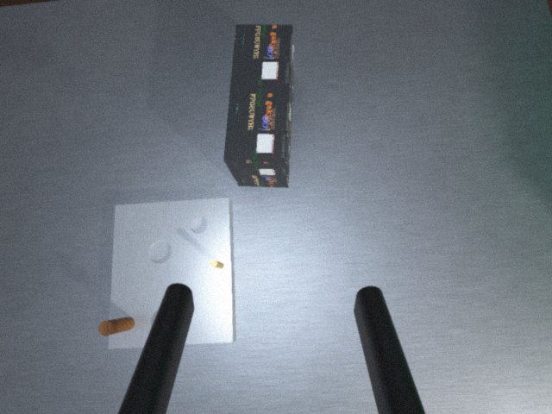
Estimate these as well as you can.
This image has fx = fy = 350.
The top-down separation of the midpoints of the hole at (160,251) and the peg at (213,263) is 5.7 cm.
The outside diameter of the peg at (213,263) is 0.6 cm.
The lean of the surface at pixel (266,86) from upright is 90°.
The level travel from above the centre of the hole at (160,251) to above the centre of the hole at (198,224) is 4.2 cm.
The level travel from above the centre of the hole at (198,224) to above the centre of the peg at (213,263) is 4.3 cm.
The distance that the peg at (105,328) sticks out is 3.7 cm.
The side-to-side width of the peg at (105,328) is 1.1 cm.
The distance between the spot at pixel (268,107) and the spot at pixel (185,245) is 14.2 cm.
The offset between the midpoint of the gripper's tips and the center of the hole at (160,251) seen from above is 12.0 cm.
